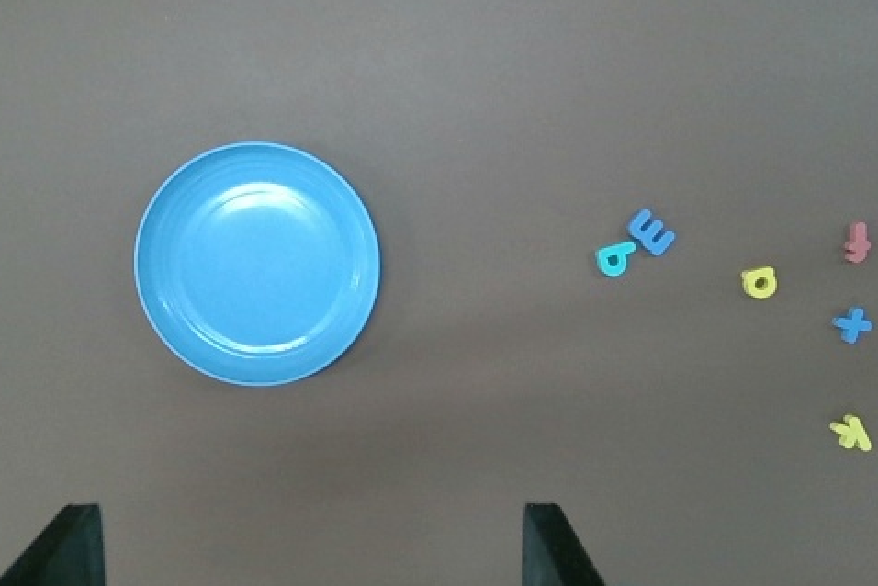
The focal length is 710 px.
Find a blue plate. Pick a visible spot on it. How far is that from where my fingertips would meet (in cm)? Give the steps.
Where the fingertips would meet: pixel (315, 519), depth ≈ 16.4 cm
Blue plate: pixel (258, 247), depth ≈ 59.0 cm
Ahead = object depth - fingertip depth = 59.0 - 16.4 = 42.6 cm
Right of the fingertips ≈ -7.4 cm
Down from the fingertips ≈ -6.5 cm
Straight-line distance = √(ahead² + right² + down²) = √(42.6² + (-7.4)² + (-6.5)²) = 43.7 cm
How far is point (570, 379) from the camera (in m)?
0.603
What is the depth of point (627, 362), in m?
0.601
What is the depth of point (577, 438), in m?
0.608
